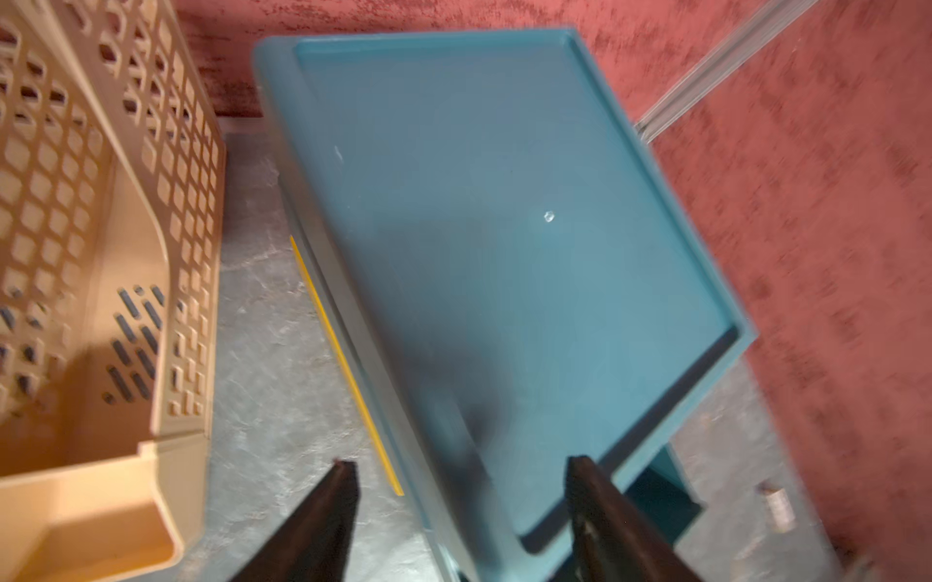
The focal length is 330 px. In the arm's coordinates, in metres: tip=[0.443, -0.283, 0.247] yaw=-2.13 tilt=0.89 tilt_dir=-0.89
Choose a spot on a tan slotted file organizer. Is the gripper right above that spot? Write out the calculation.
Tan slotted file organizer: at (89, 469)
Where the gripper would land: (449, 468)
Offset right in the picture ≈ -0.147 m
Offset up in the picture ≈ -0.008 m
Picture right, in the arm's axes = (cos(yaw), sin(yaw)) = (cos(-2.13), sin(-2.13)) = (-0.531, -0.848)
Picture up, in the arm's axes = (-sin(yaw), cos(yaw)) = (0.848, -0.531)
Move = offset right × picture right + offset up × picture up = -0.147 × (-0.531, -0.848) + (-0.008) × (0.848, -0.531) = (0.071, 0.129) m
Target = tip + move = (0.443, -0.283) + (0.071, 0.129) = (0.514, -0.154) m
Distance to move = √(0.071² + 0.129²) = 0.147 m
Lined up (within 0.02 m)? 0.147 ≥ 0.02, so no
